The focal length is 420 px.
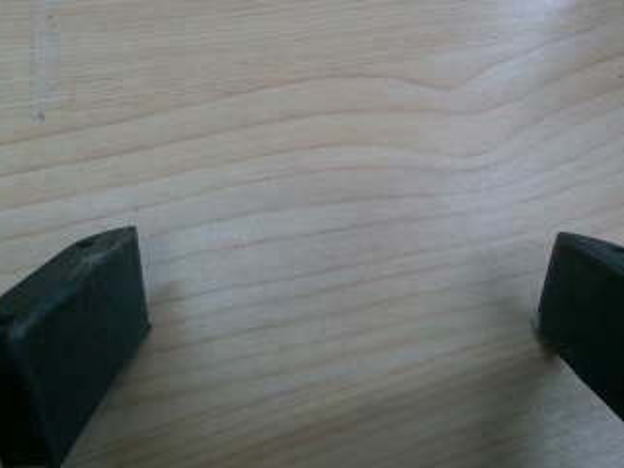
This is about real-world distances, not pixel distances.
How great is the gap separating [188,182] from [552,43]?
0.12 metres

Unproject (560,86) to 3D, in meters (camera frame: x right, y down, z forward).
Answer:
(0.077, -0.045, 0.131)

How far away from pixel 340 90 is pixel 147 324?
85 mm

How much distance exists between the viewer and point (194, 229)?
0.11 m

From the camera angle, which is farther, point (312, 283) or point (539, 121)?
point (539, 121)

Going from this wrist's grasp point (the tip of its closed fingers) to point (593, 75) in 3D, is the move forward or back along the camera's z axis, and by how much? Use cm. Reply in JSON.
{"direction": "forward", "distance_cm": 2.0}

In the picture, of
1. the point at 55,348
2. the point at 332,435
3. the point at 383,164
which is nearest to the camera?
the point at 55,348

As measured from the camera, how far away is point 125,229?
0.08 meters

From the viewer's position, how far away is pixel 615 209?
11.4cm

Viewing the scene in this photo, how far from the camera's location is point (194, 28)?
137 millimetres

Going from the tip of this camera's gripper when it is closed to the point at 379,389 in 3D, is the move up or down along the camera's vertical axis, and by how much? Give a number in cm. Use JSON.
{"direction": "down", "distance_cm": 2.6}

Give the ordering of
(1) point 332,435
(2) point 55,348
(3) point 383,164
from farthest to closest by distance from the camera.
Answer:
(3) point 383,164 > (1) point 332,435 > (2) point 55,348

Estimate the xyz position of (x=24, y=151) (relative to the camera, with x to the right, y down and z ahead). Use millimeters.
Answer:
(-80, -23, 116)

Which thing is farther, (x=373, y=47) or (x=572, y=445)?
(x=373, y=47)

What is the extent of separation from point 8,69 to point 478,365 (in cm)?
15.7

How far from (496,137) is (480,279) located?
0.146 ft

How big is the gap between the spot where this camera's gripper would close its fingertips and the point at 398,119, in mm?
46

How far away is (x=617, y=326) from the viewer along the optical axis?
0.233 feet

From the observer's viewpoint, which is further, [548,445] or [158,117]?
[158,117]

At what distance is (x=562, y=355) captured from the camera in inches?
3.51

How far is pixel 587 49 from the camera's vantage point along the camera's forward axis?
0.454 feet

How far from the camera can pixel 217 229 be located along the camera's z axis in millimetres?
108

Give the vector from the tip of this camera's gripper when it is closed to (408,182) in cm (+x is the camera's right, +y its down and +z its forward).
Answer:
(1.9, -2.2, 0.2)

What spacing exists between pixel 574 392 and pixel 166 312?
0.09 meters

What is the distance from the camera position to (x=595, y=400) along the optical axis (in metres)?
0.09

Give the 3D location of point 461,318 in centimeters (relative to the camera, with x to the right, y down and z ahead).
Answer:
(3.5, 2.0, 10.0)

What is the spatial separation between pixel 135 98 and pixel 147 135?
0.01m
